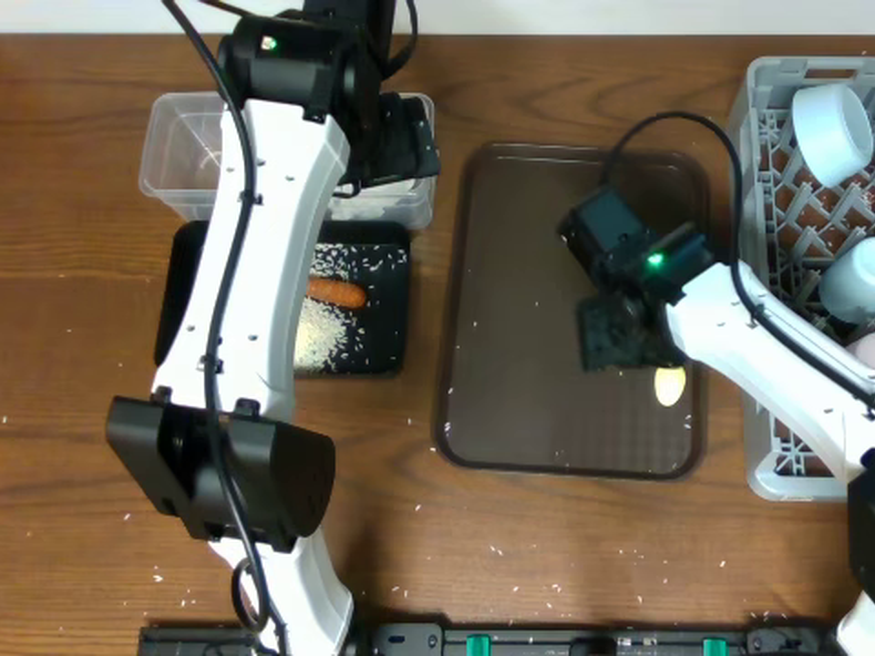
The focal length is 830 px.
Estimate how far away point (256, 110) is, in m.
0.476
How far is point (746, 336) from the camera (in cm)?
52.9
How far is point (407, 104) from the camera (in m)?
0.700
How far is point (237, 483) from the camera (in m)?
0.453
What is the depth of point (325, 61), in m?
0.481
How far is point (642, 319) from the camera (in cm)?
59.4
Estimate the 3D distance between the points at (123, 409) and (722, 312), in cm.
36.0
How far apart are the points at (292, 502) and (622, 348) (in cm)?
35.4
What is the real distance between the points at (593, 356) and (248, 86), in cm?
38.8
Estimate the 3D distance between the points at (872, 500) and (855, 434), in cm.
4.3
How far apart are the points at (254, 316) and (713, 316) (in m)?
0.286
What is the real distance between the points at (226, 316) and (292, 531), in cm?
13.6
